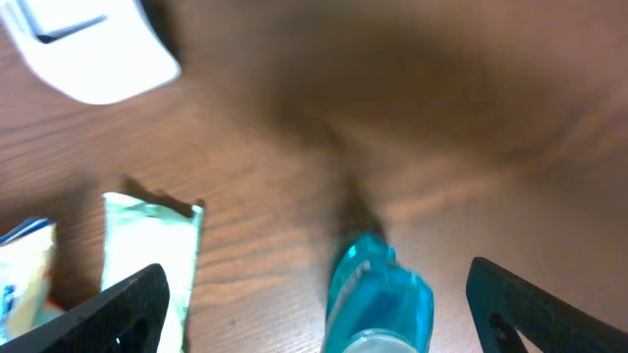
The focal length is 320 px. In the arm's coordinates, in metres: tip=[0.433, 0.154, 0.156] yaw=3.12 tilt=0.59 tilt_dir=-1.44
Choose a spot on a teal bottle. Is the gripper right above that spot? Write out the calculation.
Teal bottle: at (380, 303)
Spot straight below the gripper: (333, 250)
Offset right in the image ≈ 0.023 m
Offset up in the image ≈ -0.011 m
Image right, in the arm's axes = (cos(yaw), sin(yaw)) = (cos(3.12), sin(3.12)) = (-1.000, 0.022)
Image up, in the arm's axes = (-sin(yaw), cos(yaw)) = (-0.022, -1.000)
Move = offset right × image right + offset up × image up = 0.023 × (-1.000, 0.022) + (-0.011) × (-0.022, -1.000) = (-0.023, 0.012) m
New position = tip + move = (0.433, 0.154) + (-0.023, 0.012) = (0.410, 0.166) m
Distance to move = √((-0.023)² + 0.012²) = 0.026 m
Lined up (within 0.02 m)? 0.026 ≥ 0.02, so no
